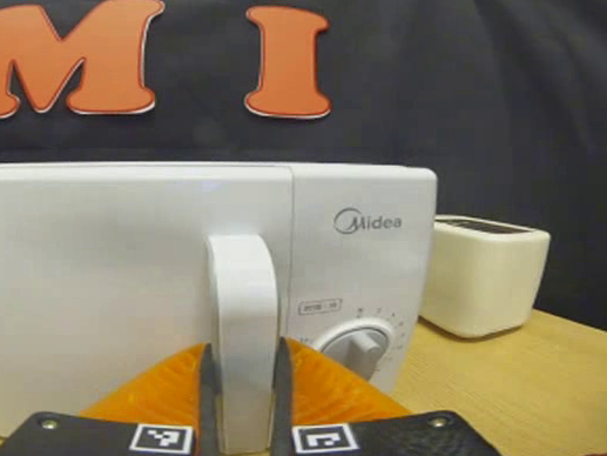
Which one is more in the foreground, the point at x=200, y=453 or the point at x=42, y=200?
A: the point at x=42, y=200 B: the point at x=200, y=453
B
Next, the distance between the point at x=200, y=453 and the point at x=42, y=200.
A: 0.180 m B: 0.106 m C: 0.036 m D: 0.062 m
B
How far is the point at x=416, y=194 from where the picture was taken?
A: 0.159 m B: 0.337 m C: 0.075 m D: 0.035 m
A
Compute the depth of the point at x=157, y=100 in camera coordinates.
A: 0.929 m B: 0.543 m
B
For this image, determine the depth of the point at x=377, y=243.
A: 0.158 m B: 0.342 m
A
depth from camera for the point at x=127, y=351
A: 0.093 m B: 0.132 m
B
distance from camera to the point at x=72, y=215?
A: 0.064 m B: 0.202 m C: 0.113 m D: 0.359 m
C
